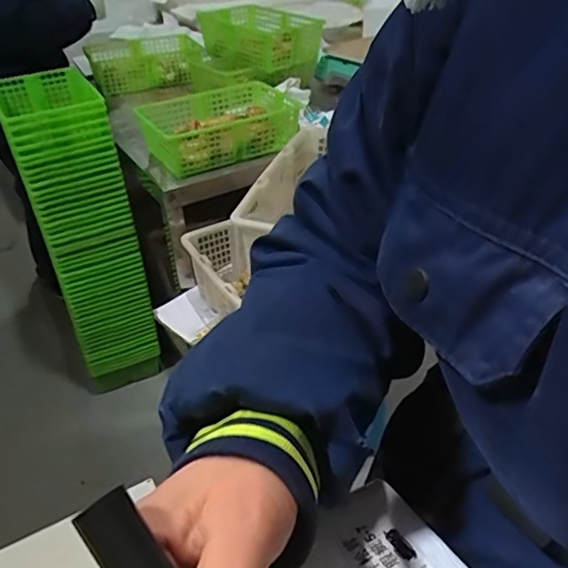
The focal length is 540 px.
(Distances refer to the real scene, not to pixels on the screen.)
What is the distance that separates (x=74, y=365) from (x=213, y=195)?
2.778 ft

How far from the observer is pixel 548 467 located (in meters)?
0.186

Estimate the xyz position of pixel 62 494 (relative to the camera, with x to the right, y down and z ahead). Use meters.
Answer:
(-0.582, 0.554, 1.428)

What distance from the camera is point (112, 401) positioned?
1583 millimetres

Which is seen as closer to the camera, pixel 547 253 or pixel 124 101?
pixel 547 253

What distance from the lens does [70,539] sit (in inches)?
20.77

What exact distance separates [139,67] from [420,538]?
149.9cm

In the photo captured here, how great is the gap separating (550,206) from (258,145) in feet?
3.530

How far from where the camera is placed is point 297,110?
4.121ft

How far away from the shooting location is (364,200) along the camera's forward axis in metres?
0.319

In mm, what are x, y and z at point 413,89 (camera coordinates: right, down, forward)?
(60, -90, 251)

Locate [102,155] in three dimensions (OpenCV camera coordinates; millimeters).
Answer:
(-408, -290, 1219)

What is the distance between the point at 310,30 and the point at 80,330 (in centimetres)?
99.4

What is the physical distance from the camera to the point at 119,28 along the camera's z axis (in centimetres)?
202.7

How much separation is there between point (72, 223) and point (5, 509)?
0.743 m

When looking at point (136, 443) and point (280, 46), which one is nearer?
point (280, 46)

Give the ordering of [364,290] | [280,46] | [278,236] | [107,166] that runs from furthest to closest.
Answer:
[280,46] > [107,166] > [278,236] > [364,290]

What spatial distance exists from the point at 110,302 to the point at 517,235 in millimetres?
1348

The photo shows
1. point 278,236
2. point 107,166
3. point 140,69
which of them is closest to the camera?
point 278,236

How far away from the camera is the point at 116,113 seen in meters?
1.427

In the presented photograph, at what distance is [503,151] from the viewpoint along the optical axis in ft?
0.646

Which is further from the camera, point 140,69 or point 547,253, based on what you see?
point 140,69

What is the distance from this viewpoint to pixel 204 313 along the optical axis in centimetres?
124.6
